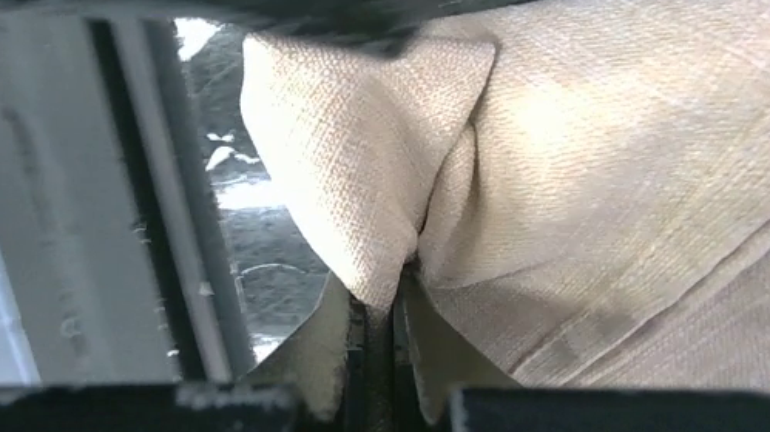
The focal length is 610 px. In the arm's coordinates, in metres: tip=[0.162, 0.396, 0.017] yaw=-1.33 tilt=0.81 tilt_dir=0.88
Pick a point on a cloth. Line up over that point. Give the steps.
Cloth: at (624, 175)
Where the gripper would land: (400, 264)
Offset right in the picture ≈ 0.055 m
Offset up in the picture ≈ 0.032 m
Picture right, in the arm's axes = (cos(yaw), sin(yaw)) = (cos(-1.33), sin(-1.33)) = (0.238, -0.971)
Picture up, in the arm's axes = (-sin(yaw), cos(yaw)) = (0.971, 0.238)
Move = offset right × picture right + offset up × picture up = 0.055 × (0.238, -0.971) + 0.032 × (0.971, 0.238) = (0.044, -0.046) m
New position = tip + move = (0.162, 0.396) + (0.044, -0.046) = (0.206, 0.350) m
Distance to move = √(0.044² + (-0.046)²) = 0.064 m
Lined up already (within 0.02 m)? 0.064 ≥ 0.02, so no
